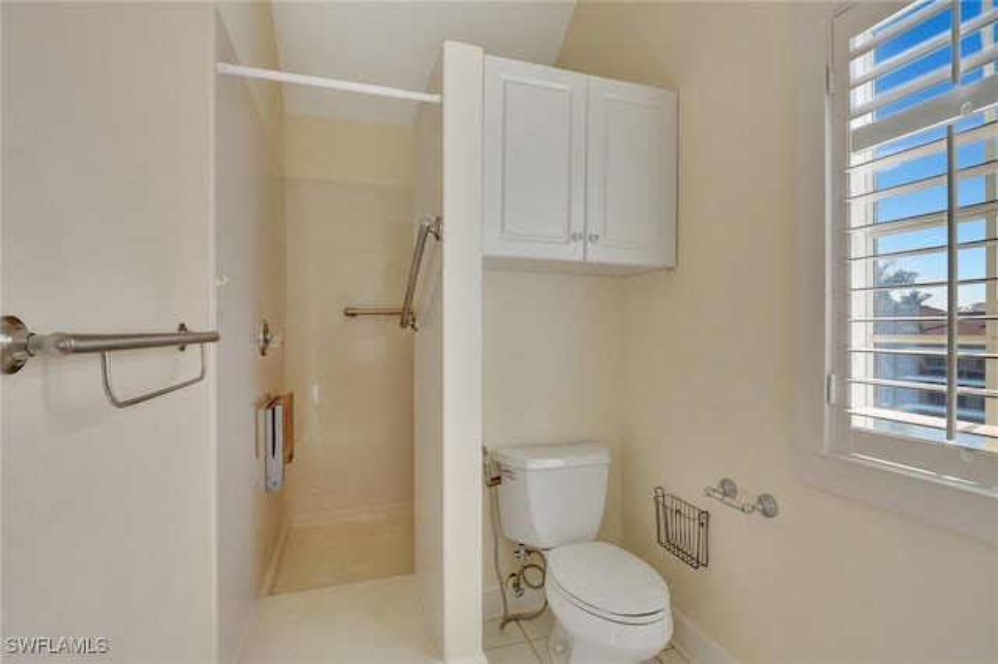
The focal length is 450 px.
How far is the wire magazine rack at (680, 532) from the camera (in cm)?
166.2
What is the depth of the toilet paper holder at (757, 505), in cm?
140.6
